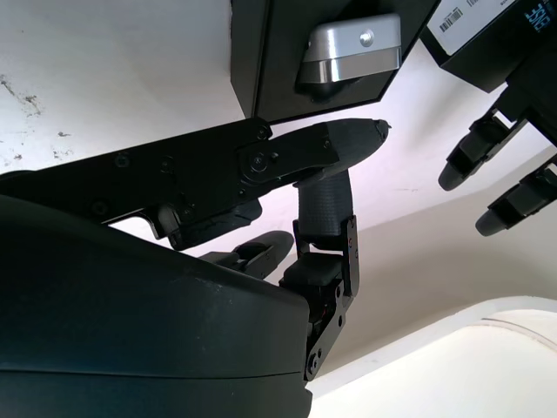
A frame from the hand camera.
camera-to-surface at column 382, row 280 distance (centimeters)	95.3
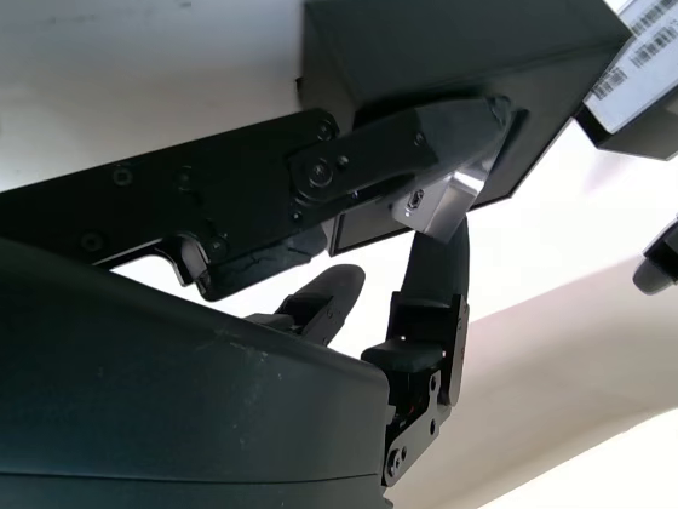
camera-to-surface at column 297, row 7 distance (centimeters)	13.2
